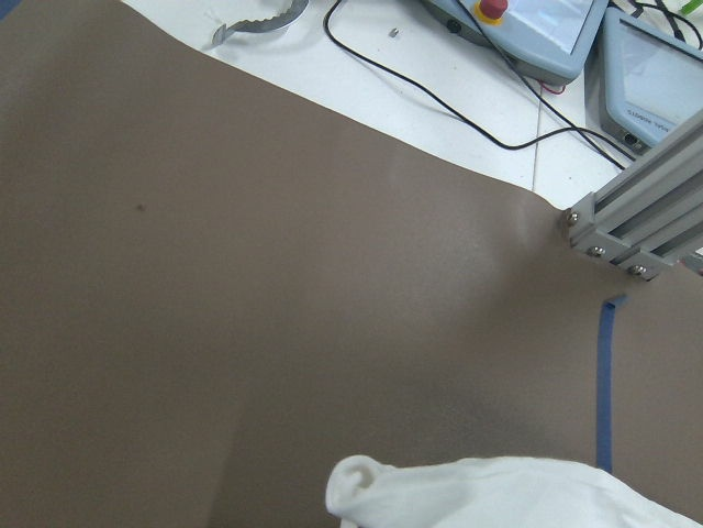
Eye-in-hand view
[INFO] range to pixel column 378, row 188: 31.4 centimetres
[INFO] Distance (pixel column 226, row 20, pixel column 617, row 505): 49.4 centimetres
[INFO] depth to pixel column 226, row 20: 49.0 centimetres
[INFO] which nearer pixel column 617, row 505 vs pixel column 682, row 359: Pixel column 617, row 505
